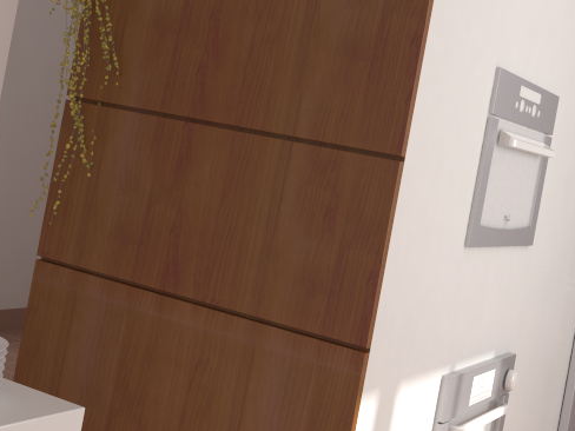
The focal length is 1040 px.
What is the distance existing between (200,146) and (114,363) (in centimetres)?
55

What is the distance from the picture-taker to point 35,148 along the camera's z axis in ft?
17.1

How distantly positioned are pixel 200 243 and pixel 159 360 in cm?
29

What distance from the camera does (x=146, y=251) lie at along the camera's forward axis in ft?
7.99

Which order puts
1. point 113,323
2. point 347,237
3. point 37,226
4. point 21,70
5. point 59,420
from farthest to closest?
1. point 37,226
2. point 21,70
3. point 113,323
4. point 347,237
5. point 59,420

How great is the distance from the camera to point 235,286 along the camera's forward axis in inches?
91.4

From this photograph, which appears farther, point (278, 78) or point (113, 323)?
point (113, 323)

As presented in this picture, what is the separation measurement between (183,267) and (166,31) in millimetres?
552

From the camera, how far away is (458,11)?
2.28 metres

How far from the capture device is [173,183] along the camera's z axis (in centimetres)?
240

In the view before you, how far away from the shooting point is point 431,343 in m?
2.53

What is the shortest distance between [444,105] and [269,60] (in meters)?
0.40

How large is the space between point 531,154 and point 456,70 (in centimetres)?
73

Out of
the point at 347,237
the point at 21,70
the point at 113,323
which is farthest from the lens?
the point at 21,70

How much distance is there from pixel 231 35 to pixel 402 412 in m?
0.94

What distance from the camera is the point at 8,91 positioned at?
4.98 meters

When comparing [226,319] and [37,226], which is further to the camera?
[37,226]

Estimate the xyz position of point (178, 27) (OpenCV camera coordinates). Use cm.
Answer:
(-25, -44, 241)

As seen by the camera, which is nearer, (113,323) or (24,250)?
(113,323)

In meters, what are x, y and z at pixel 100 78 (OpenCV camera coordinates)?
(-0.45, -0.33, 2.51)

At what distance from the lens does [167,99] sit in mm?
2416

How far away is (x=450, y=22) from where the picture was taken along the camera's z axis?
2.24 metres

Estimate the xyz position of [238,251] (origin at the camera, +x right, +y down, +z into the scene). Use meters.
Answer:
(-0.11, 0.08, 2.32)
